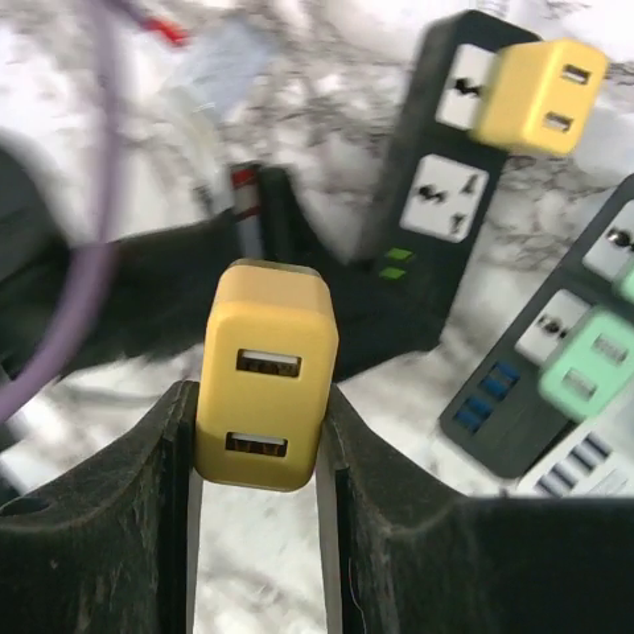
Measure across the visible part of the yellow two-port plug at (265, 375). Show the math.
Physical size ≈ 2.6 cm
Opposite edges: (202, 367), (329, 384)
Size in the image = √((329 − 202)² + (384 − 367)²) = 128 px
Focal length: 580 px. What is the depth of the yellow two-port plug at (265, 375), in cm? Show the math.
Distance = focal length × physical size / size in the image = 580 × 2.6 / 128 = 11.8 cm
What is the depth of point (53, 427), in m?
0.466
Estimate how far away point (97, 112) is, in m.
0.422
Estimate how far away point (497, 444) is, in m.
0.287
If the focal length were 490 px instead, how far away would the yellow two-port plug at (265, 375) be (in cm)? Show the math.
Distance = focal length × physical size / size in the image = 490 × 2.6 / 128 = 10.0 cm
